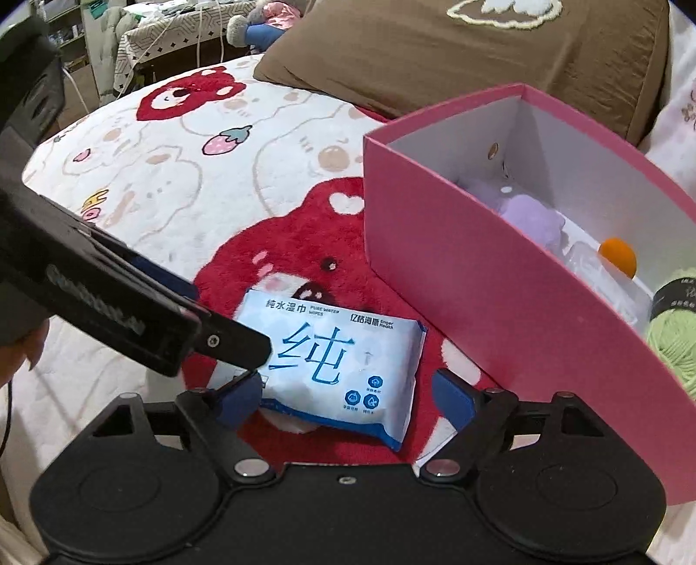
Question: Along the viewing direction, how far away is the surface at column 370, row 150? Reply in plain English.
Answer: From where the picture was taken, the surface at column 370, row 150 is about 6.1 inches away.

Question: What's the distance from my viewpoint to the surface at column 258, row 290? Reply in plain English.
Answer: The distance between the lens and the surface at column 258, row 290 is 9.0 inches.

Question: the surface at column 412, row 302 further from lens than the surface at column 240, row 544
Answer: yep

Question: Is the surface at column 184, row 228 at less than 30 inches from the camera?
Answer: yep

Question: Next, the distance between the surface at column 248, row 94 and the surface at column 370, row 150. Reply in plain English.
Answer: Between the surface at column 248, row 94 and the surface at column 370, row 150, the distance is 17.9 inches.

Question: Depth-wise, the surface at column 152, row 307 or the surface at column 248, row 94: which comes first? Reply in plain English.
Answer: Looking at the surface at column 152, row 307 and the surface at column 248, row 94, what sits nearer the lens is the surface at column 152, row 307.

